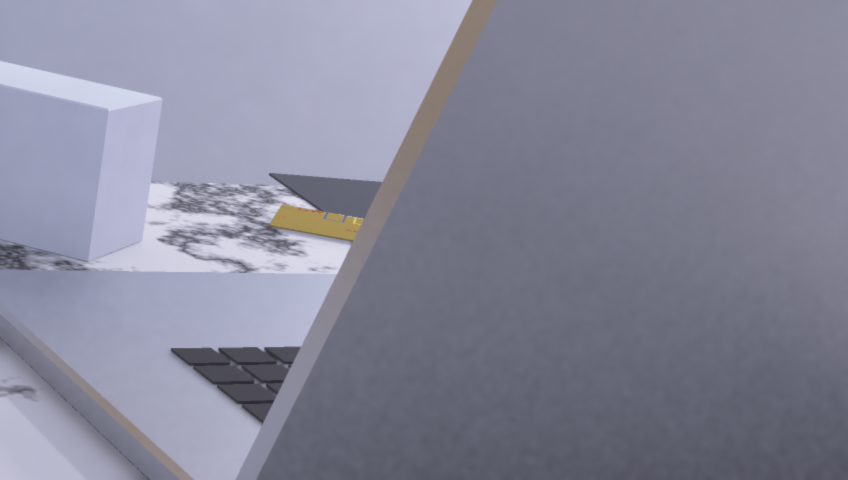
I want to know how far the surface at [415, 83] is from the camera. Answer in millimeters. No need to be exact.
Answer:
1434
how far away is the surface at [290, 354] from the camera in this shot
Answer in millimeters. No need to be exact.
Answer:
659
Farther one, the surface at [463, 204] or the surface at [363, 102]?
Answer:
surface at [363, 102]
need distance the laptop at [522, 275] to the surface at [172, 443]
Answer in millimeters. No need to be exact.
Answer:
139
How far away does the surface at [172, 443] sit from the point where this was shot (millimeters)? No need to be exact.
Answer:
552
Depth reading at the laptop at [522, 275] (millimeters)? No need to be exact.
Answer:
476
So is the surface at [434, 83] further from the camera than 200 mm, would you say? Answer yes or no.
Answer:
yes
